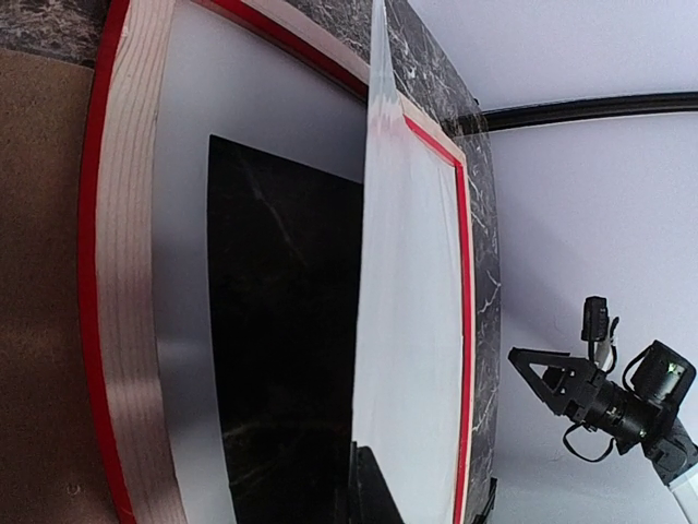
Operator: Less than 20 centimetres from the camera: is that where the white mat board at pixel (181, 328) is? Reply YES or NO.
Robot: YES
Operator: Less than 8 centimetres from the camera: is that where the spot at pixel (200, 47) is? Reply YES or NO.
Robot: NO
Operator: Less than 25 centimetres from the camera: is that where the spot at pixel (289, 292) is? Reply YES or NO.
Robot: YES
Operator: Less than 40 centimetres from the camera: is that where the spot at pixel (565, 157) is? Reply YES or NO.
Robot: NO
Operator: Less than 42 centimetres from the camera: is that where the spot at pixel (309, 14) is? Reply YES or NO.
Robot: YES
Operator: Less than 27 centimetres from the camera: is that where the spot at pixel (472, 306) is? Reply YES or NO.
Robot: NO
